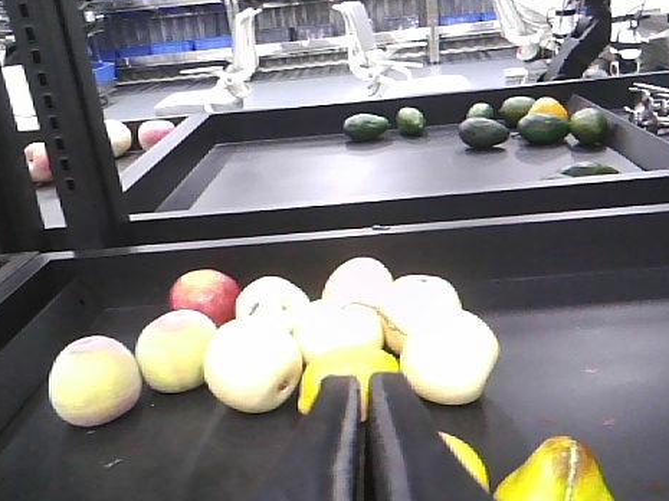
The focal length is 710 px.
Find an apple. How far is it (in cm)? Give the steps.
Position in the image: (94, 379)
Endpoints: (76, 340), (109, 421)
Span in the image = sqrt((109 - 76)^2 + (421 - 340)^2) = 87 px
Actual span: about 7.9 cm
Distance from the camera = focal length * actual span / span in the image = 710 * 7.9 / 87 = 64.5 cm
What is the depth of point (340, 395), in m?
0.107
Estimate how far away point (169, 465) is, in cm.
57.9
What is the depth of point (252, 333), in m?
0.618
